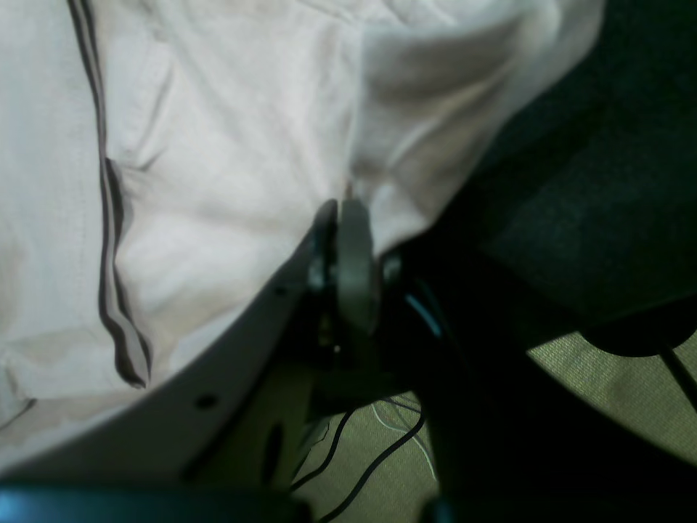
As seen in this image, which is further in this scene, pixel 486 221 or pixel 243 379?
pixel 486 221

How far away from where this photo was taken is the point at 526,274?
0.107 meters

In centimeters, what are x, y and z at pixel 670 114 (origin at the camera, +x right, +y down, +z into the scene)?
(7.4, -3.4, 8.8)

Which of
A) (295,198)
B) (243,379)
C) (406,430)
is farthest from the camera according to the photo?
(406,430)

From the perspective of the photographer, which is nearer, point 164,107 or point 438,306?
point 438,306

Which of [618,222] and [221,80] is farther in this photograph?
[221,80]

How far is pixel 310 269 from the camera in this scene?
8.8cm

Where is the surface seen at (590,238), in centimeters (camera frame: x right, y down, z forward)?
(6.3, -0.6, 10.0)

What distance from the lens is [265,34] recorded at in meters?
0.121

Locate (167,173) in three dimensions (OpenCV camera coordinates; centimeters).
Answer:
(-6.4, -3.1, 14.4)

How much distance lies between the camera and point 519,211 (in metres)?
0.104

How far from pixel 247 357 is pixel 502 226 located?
0.241 ft

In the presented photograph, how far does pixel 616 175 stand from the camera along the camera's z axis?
9.5 cm

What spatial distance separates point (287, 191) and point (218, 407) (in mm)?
84

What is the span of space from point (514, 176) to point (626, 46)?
0.037 metres

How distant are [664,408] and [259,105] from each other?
3.110 ft

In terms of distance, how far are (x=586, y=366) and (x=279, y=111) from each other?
864 millimetres

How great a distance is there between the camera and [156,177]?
0.479 ft

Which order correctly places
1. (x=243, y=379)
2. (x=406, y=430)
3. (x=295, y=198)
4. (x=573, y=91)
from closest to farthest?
(x=243, y=379) → (x=573, y=91) → (x=295, y=198) → (x=406, y=430)

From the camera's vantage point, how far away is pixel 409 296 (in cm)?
8.5

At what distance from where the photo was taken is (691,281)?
94mm

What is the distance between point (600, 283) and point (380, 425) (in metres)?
1.029

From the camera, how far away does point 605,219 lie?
9.8 cm
